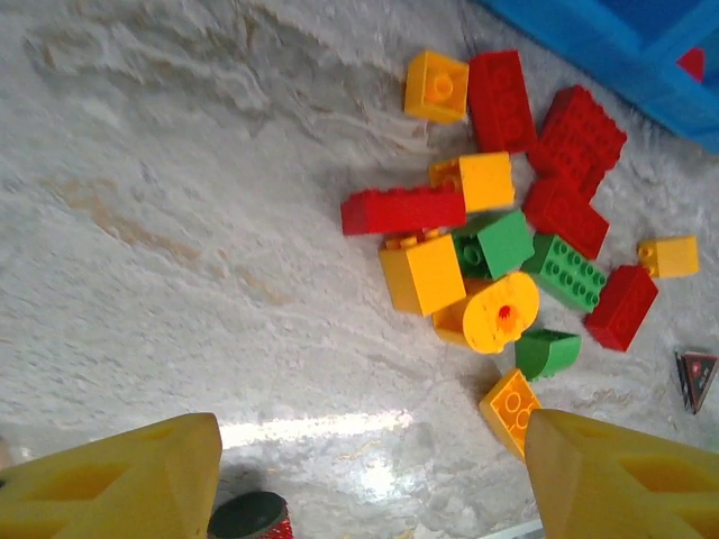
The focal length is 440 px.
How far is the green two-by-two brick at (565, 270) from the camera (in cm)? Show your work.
Real span ~ 3.4 cm
Endpoints: (549, 292), (578, 254)
Span in pixels = sqrt((578 - 549)**2 + (292 - 254)**2) = 48 px
Distance from the camera = focal length * real span / span in pixels = 440 * 3.4 / 48 = 31.2 cm
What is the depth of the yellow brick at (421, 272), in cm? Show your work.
Real span ~ 4.3 cm
Endpoints: (412, 236), (432, 312)
Span in pixels = sqrt((432 - 412)**2 + (312 - 236)**2) = 79 px
Distance from the camera = focal length * real span / span in pixels = 440 * 4.3 / 79 = 23.9 cm
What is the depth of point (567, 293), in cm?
31.3
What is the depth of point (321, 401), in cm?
25.1
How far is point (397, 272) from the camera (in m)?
0.25
